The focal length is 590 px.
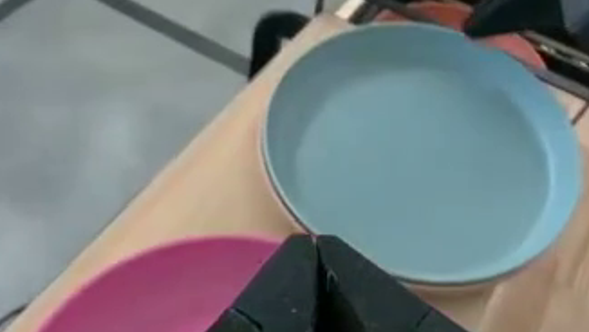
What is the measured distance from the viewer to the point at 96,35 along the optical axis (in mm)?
1852

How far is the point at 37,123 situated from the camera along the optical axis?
63.69 inches

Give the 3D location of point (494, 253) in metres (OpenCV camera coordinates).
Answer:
(0.111, 0.049, 0.332)

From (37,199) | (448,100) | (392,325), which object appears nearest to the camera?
(392,325)

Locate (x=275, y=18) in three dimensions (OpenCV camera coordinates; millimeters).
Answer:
(-21, -156, 616)

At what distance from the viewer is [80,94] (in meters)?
1.700

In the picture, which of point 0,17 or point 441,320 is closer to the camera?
point 441,320

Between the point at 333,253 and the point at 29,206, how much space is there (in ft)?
5.017

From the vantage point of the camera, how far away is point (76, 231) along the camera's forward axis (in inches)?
56.46

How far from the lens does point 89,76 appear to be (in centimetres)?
174.3

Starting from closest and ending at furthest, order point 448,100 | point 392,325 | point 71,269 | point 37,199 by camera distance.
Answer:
point 392,325 < point 71,269 < point 448,100 < point 37,199

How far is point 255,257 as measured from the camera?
298 millimetres

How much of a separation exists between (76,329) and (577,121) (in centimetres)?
55.0

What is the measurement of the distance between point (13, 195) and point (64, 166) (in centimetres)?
14.7

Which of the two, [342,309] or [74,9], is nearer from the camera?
[342,309]

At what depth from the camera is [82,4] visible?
1.932 metres

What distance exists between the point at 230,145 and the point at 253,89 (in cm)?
4.7

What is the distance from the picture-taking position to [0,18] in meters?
1.849

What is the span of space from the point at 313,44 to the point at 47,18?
1.706m

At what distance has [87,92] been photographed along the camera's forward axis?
5.603 feet

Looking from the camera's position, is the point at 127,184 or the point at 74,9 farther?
the point at 74,9

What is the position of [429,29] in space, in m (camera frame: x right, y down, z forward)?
(0.094, -0.096, 0.417)

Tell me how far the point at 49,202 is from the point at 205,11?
86.3 cm
